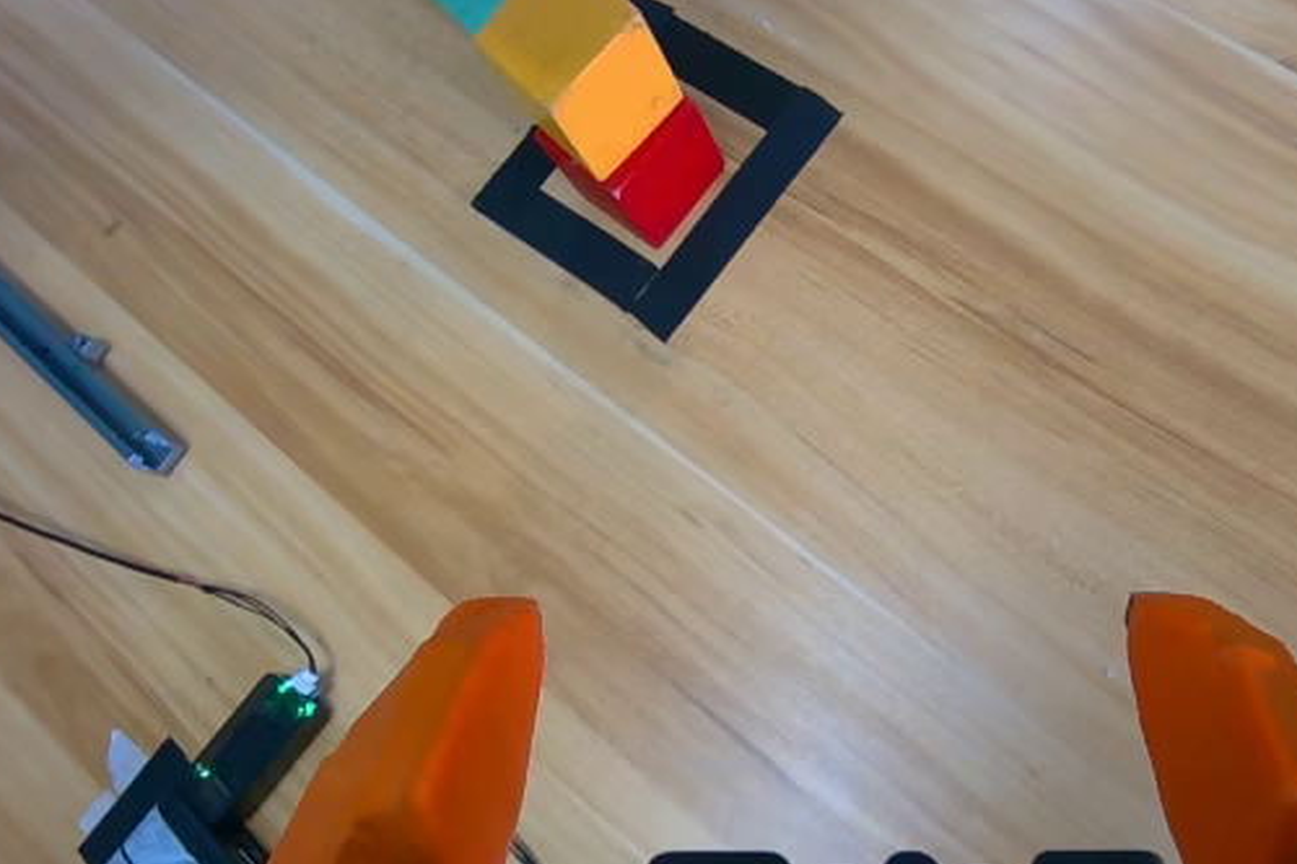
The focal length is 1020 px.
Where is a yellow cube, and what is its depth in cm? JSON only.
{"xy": [569, 40], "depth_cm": 28.9}
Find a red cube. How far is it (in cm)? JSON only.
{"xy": [673, 169], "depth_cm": 34.1}
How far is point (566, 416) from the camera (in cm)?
36.2
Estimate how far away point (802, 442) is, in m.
0.341
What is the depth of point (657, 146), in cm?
32.7
